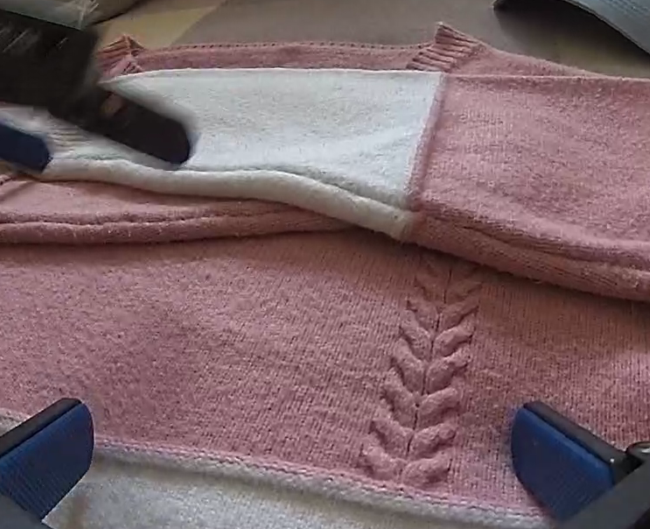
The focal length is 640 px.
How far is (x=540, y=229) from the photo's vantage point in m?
0.183

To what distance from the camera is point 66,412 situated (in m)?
0.121

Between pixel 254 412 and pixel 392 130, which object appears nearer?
pixel 254 412

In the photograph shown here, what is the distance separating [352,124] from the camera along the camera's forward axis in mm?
247

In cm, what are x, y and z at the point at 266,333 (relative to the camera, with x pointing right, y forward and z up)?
(-1.6, 17.8, -1.9)

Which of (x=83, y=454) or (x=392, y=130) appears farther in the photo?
(x=392, y=130)

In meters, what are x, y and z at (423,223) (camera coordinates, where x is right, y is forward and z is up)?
(0.029, 0.191, 0.012)

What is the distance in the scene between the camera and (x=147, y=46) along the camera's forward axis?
1.339 feet

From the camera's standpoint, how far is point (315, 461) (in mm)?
144

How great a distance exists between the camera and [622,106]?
24.5 centimetres

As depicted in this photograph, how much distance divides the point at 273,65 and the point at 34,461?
27.2 centimetres

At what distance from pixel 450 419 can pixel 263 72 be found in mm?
206

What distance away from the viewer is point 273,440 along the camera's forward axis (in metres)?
0.149

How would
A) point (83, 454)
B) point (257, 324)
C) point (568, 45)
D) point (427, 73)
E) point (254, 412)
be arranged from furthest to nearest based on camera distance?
point (568, 45), point (427, 73), point (257, 324), point (254, 412), point (83, 454)

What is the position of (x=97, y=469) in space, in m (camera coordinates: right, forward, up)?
(-0.055, 0.147, -0.050)

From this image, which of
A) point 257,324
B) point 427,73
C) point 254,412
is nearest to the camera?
point 254,412

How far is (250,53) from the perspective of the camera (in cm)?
34.8

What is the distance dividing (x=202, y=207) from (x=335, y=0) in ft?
0.912

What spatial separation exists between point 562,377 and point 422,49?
9.26 inches

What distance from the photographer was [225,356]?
17.2cm

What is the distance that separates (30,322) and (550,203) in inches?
6.60
